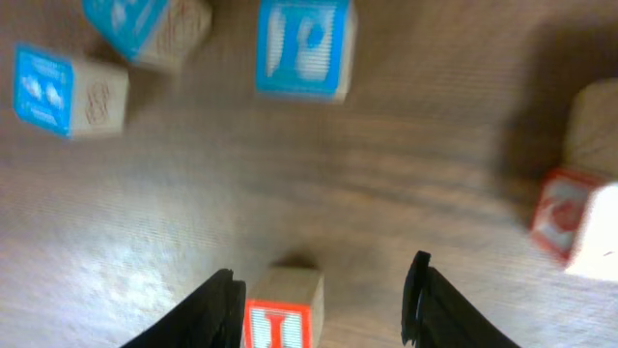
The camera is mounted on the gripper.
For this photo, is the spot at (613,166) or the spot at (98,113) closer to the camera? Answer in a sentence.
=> Of the spot at (613,166) and the spot at (98,113), the shallower in depth is the spot at (613,166).
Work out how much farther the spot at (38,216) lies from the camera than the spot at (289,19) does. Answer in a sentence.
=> The depth gap between the spot at (289,19) and the farther spot at (38,216) is 3.3 inches.
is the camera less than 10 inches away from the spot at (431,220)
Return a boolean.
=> true
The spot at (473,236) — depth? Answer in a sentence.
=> From the viewpoint of this photo, the spot at (473,236) is 5.3 inches away.
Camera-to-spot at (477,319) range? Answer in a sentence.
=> From the viewpoint of this photo, the spot at (477,319) is 2.4 inches away.
